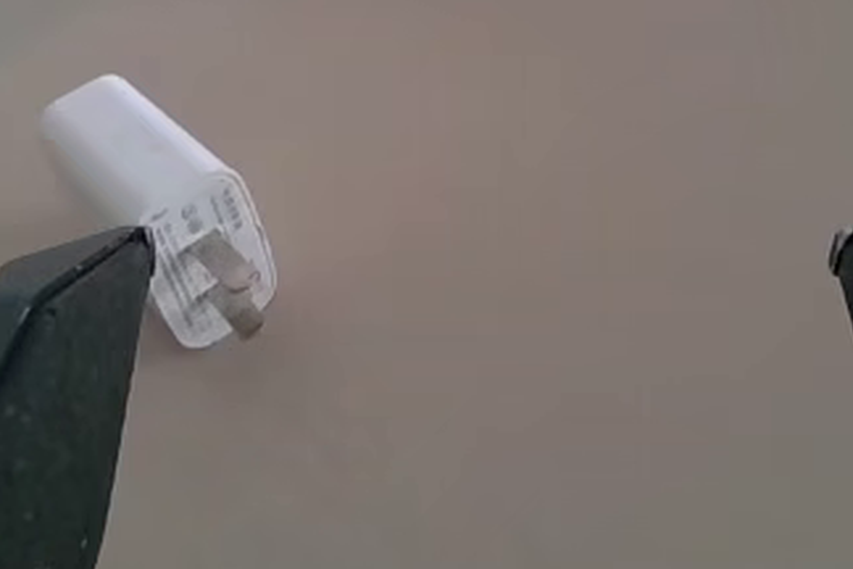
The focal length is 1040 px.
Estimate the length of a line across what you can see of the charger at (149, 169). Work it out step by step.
Real size ≈ 6.1 cm
Opposite edges: (91, 82), (256, 330)
Size in pixels = √((256 - 91)² + (330 - 82)²) = 298 px
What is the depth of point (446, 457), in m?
0.188
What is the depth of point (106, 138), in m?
0.202
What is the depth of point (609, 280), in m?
0.212
